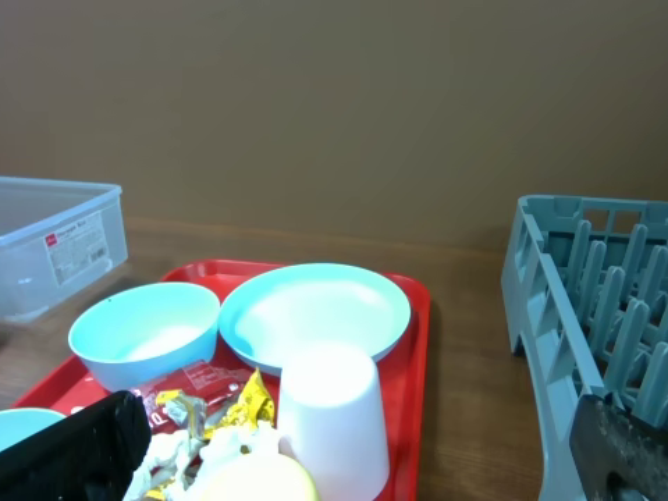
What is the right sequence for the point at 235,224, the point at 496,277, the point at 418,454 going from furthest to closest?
the point at 235,224 → the point at 496,277 → the point at 418,454

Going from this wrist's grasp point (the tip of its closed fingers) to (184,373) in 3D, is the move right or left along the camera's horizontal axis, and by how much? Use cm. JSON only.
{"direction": "left", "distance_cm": 11.5}

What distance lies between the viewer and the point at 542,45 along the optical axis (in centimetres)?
48.7

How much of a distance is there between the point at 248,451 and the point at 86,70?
0.633 m

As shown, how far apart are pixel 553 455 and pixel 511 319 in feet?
0.608

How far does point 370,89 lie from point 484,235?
0.242 metres

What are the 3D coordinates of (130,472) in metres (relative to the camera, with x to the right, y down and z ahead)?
(-0.040, 0.044, 0.091)

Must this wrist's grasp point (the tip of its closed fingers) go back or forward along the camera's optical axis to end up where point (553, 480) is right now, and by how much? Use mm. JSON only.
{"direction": "forward", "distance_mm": 157}

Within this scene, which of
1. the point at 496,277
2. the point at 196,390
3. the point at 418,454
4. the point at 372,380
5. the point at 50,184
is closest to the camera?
the point at 372,380

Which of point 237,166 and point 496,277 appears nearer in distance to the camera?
point 496,277

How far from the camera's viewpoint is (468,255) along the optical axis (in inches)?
23.28

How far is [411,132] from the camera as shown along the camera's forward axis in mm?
568

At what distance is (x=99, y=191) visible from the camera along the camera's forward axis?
57.0 cm

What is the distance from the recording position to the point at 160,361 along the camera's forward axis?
34.2 centimetres

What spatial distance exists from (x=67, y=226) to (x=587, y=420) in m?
0.522

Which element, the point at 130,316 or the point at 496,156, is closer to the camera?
the point at 130,316

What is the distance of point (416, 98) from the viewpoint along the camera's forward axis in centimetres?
54.9

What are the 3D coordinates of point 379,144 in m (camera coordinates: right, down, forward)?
(0.060, -0.139, 0.585)

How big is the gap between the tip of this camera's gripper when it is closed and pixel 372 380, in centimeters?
17.0

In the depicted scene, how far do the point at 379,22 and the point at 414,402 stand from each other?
0.426 m

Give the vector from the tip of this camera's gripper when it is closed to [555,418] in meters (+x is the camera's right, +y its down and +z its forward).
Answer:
(0.129, 0.066, 0.169)

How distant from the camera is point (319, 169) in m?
0.623

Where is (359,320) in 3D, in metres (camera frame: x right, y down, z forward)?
(0.027, 0.070, 0.449)

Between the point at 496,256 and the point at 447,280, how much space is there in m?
0.100

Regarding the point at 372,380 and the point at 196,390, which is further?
the point at 196,390

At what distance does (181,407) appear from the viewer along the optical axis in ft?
0.926

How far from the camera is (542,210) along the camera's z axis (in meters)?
0.485
